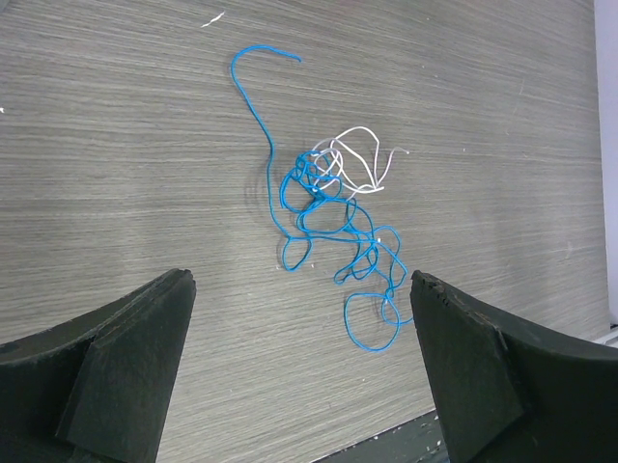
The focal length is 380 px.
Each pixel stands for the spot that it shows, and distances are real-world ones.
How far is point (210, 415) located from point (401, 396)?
0.652ft

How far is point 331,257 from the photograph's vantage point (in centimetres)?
34.5

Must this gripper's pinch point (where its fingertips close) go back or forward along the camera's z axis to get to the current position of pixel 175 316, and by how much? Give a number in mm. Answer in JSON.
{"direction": "back", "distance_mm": 21}

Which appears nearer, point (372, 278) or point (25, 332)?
point (25, 332)

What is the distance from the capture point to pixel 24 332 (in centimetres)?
22.7

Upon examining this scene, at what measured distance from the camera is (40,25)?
0.771 ft

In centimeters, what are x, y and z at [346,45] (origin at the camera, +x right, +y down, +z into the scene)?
(3.5, -18.0, 36.0)

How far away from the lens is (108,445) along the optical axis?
85 mm

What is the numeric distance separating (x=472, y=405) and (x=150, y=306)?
0.296 ft

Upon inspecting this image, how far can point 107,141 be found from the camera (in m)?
0.253

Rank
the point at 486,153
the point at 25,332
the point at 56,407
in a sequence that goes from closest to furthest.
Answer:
1. the point at 56,407
2. the point at 25,332
3. the point at 486,153

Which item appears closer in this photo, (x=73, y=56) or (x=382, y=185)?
(x=73, y=56)

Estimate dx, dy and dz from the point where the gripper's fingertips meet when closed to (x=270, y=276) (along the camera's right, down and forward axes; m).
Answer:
(-0.029, 0.017, 0.164)

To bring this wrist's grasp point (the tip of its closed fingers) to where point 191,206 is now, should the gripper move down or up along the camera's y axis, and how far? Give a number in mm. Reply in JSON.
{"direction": "up", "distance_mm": 38}

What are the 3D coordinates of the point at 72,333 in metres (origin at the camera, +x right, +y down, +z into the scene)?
(-0.052, 0.022, 0.083)

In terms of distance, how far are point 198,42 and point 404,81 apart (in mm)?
217

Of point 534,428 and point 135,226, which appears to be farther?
point 135,226

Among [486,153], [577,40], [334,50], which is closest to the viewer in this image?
[334,50]

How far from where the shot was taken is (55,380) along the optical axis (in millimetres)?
67

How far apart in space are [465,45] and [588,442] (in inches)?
19.51

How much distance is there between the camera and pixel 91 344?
7.8 cm

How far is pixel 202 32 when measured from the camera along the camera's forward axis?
0.288 metres

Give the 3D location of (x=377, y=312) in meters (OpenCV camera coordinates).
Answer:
(0.066, 0.077, 0.372)

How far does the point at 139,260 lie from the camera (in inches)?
10.27

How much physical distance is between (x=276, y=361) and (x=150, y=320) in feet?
0.730

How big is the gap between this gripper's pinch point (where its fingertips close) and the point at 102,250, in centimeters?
16.7

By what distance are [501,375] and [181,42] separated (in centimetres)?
29.7
